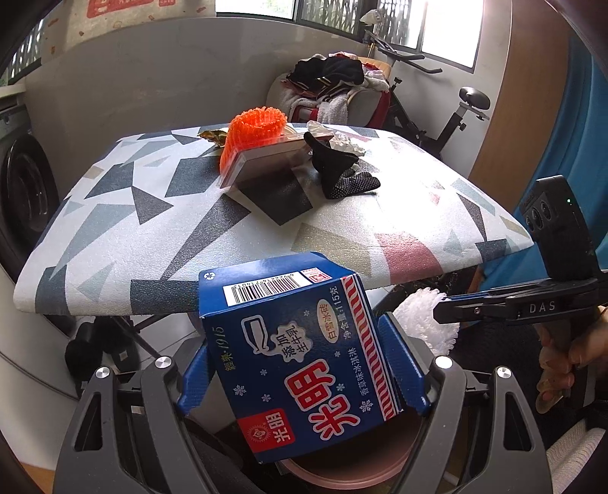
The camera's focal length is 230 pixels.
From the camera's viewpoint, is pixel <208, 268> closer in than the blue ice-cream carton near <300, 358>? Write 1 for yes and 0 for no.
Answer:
0
